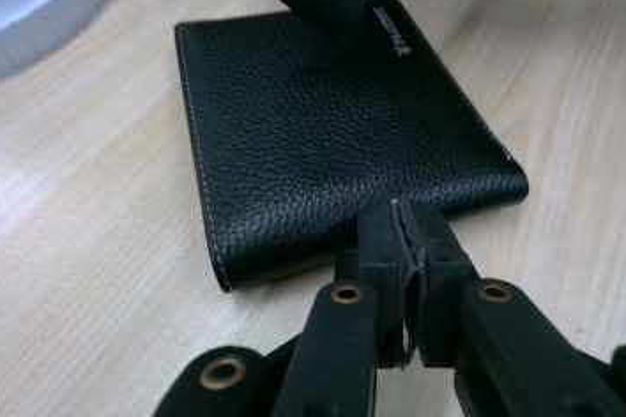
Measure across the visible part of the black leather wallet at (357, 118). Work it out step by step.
Real size ≈ 9.1 cm
Edges: (196, 159), (460, 93)
Apparent size = √((460 - 196)² + (159 - 93)²) = 272 px
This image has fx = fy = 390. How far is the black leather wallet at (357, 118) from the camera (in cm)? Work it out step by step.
Distance from the camera = focal length · real size / apparent size = 390 · 9.1 / 272 = 13.0 cm
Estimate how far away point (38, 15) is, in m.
0.15
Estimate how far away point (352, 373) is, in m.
0.05
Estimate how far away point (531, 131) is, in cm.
15.2
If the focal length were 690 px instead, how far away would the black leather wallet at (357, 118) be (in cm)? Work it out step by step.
Distance from the camera = focal length · real size / apparent size = 690 · 9.1 / 272 = 23.1 cm
